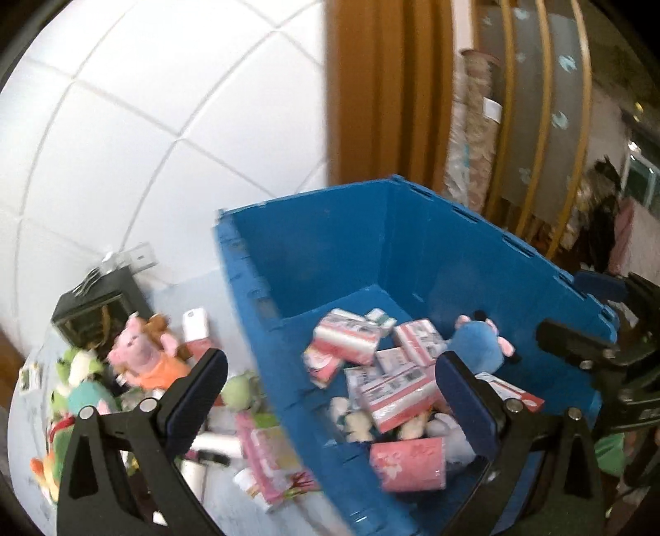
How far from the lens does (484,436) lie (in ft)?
0.201

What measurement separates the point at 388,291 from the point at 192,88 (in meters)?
0.779

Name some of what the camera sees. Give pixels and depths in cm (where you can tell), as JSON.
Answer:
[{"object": "blue plush toy", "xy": [477, 351], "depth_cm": 36.7}, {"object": "black box", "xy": [99, 309]}, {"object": "deep blue bin", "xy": [437, 243], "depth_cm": 48.2}, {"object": "white tube", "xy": [215, 445], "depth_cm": 32.6}, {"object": "pink pig plush", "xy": [140, 355], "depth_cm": 32.1}, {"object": "pink pack", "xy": [272, 458], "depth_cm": 31.7}]

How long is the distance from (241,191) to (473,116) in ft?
3.312

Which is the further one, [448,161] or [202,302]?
[448,161]

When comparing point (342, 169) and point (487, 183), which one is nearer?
point (342, 169)

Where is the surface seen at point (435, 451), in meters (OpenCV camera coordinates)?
(0.157, 0.255, 0.286)

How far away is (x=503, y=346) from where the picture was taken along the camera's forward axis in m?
0.355

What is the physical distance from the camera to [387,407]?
1.131 feet

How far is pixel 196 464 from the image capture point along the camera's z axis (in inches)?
11.87

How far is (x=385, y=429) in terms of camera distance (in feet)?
1.106

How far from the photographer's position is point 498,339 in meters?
0.366

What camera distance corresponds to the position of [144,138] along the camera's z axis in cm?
45.9

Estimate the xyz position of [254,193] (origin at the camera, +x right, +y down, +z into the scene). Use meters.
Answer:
(-0.230, -0.261, 0.729)

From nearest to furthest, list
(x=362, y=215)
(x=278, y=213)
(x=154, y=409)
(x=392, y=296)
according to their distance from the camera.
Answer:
(x=154, y=409)
(x=278, y=213)
(x=362, y=215)
(x=392, y=296)

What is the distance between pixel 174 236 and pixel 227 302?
0.265 metres

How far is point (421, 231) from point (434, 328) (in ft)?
0.701

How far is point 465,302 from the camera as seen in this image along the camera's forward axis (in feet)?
1.466
